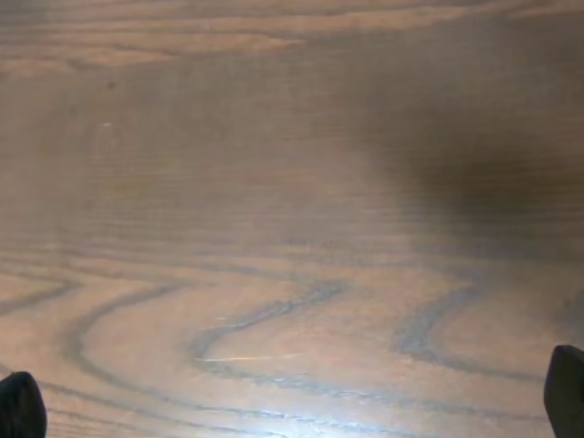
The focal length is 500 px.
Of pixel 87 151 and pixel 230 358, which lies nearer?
pixel 230 358

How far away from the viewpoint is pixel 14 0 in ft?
1.493

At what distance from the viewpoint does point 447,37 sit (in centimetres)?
34.3

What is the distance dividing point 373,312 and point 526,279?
0.090 metres

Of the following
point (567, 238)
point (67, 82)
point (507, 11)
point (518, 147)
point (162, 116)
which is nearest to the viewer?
point (567, 238)

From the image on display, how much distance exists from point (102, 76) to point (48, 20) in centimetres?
9.1

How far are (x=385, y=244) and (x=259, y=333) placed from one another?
99 millimetres

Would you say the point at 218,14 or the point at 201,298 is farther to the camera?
the point at 218,14

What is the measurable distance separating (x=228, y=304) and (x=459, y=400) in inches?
5.99

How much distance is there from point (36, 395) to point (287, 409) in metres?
0.233

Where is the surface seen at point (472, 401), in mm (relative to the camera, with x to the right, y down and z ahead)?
(101, 103, 283)

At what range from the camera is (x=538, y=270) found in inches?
11.51

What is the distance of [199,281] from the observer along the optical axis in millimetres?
341

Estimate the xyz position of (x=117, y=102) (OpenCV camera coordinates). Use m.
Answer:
(-0.140, -0.093, 0.396)

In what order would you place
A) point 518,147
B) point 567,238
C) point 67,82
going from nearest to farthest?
point 567,238 → point 518,147 → point 67,82

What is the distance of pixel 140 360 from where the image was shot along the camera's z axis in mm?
337

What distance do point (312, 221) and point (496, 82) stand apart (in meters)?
0.150

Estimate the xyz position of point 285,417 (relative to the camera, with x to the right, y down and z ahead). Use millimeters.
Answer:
(-4, 121, 305)

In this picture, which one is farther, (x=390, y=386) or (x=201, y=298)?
(x=201, y=298)

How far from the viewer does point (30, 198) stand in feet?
1.295

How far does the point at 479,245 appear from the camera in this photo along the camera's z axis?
30.4 centimetres

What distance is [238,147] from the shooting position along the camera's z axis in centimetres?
36.0

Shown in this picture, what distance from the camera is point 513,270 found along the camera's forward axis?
0.296m
